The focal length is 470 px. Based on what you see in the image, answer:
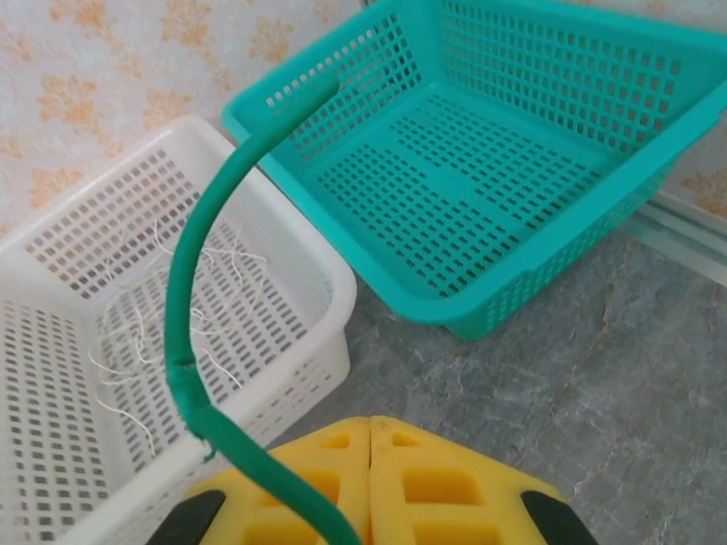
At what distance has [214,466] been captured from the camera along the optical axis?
11.48 inches

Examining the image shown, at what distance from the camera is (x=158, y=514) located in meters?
0.29

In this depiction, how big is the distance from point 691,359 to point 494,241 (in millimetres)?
155

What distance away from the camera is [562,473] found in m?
0.27

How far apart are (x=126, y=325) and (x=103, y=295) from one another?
60 mm

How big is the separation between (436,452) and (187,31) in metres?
0.53

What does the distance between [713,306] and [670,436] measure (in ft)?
0.30

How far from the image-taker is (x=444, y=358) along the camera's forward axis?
1.089 feet

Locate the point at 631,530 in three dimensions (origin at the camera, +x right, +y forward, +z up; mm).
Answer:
(138, 239, -133)

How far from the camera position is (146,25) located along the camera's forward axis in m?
0.46

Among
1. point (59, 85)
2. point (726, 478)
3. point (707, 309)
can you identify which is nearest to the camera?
point (726, 478)

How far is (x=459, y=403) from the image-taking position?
0.31m

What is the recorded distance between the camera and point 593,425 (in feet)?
0.90

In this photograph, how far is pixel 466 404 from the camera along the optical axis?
0.31m

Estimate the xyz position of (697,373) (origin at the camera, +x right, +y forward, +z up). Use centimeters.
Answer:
(19.6, 27.0, -5.9)

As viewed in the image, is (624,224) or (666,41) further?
(624,224)
